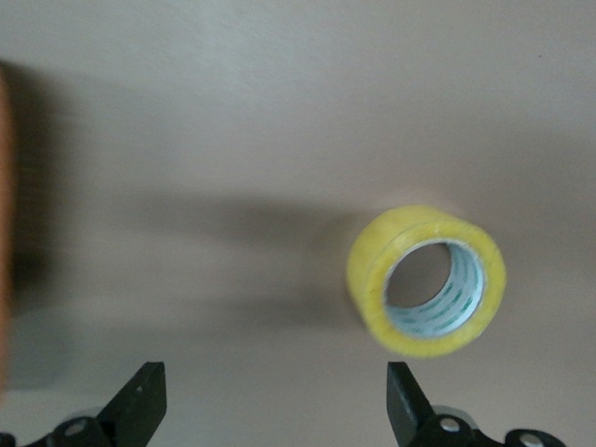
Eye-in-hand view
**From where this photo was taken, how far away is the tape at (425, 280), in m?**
0.320 m

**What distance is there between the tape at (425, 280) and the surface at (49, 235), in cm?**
29.5 cm

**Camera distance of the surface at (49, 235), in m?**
0.267 m

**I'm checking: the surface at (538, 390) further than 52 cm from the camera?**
No

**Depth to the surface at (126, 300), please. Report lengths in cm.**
29.0 cm

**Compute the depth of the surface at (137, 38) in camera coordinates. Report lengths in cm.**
24.7 cm

